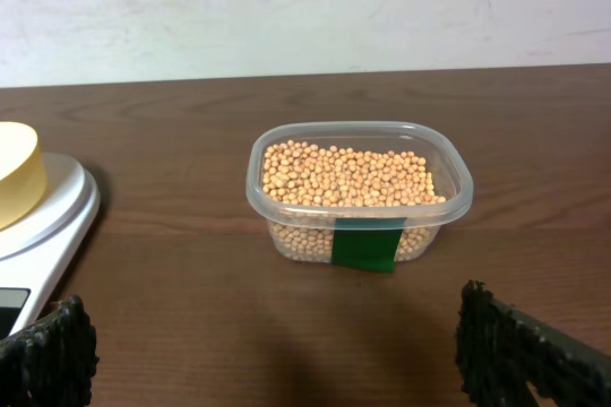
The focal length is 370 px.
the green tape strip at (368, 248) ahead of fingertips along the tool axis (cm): 15.8
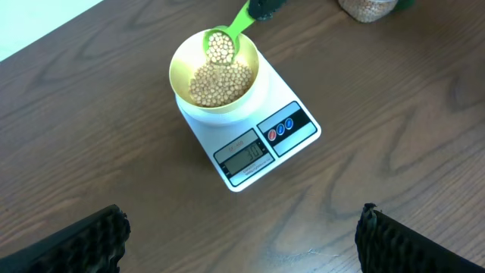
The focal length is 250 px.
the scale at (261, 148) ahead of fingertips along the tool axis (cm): 22.7
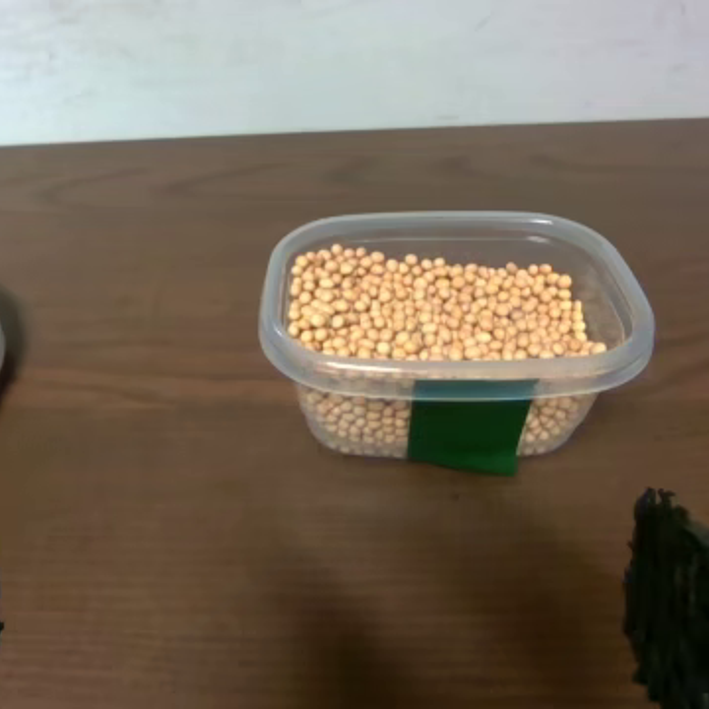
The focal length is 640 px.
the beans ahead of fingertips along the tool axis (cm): 20.8
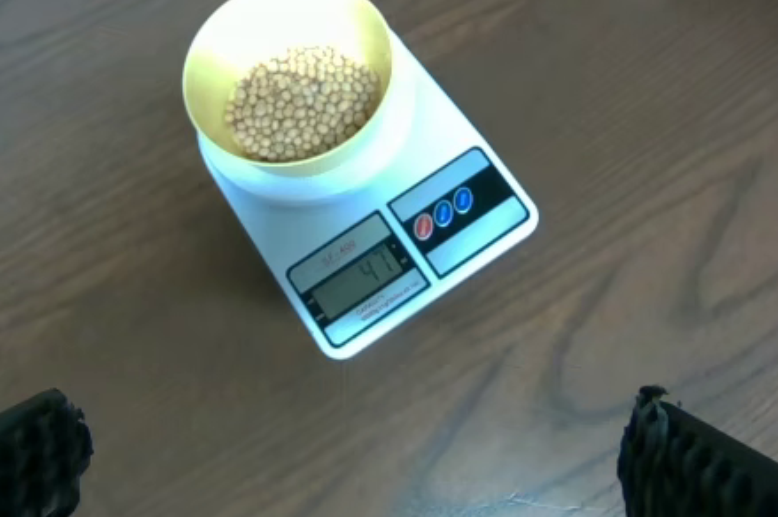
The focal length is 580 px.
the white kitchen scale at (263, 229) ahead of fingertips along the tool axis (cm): 24.2
